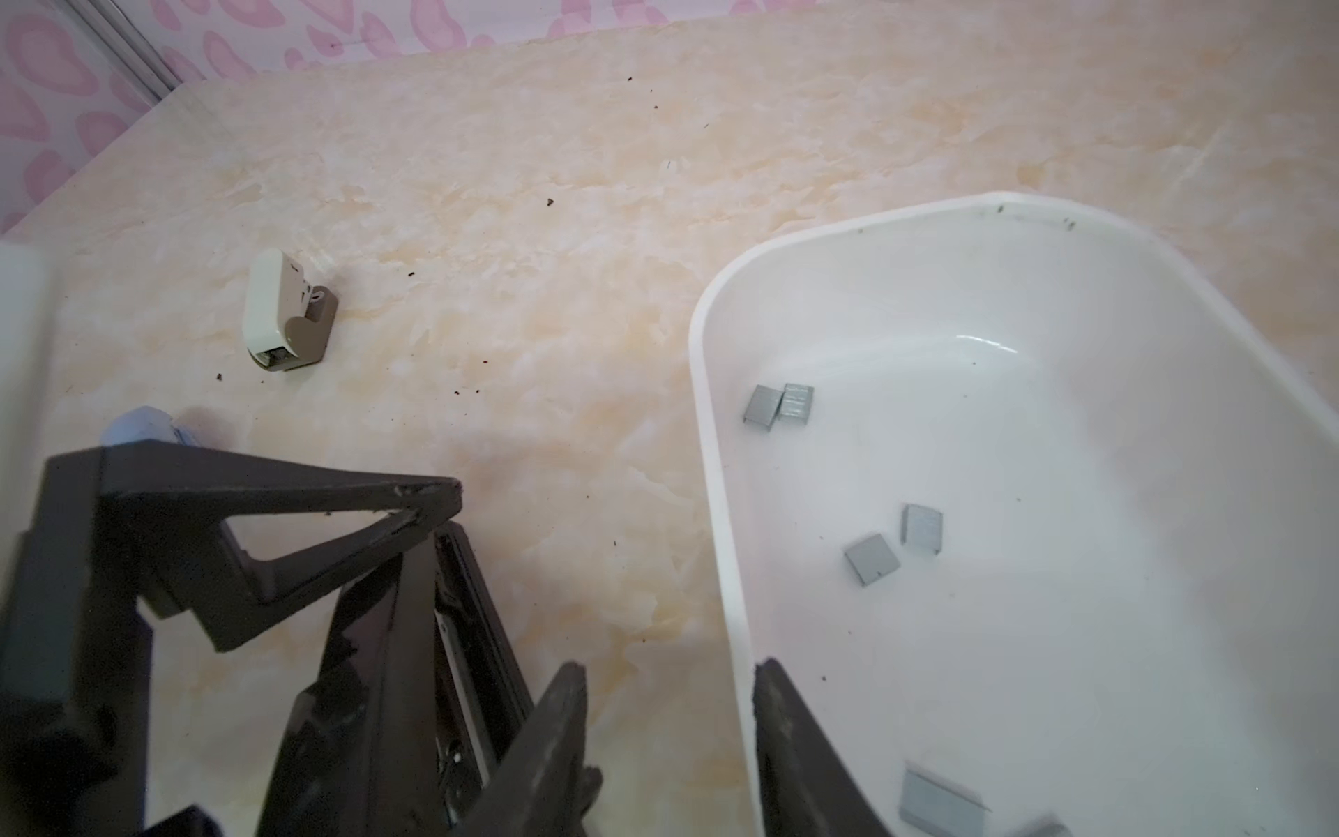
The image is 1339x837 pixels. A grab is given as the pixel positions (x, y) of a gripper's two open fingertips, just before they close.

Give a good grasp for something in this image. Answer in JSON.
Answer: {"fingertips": [[266, 382], [323, 279]]}

